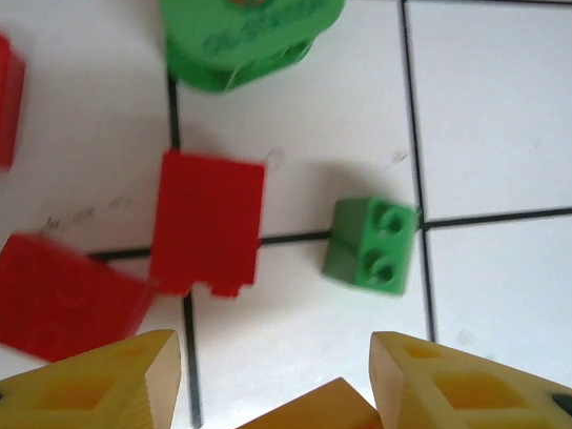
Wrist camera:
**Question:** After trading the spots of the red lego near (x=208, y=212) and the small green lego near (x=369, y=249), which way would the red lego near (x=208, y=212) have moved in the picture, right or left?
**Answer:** right

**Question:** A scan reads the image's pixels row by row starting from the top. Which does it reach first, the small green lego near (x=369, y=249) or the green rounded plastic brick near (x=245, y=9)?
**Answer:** the green rounded plastic brick

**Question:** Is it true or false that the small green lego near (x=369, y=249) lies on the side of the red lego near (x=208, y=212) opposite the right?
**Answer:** false

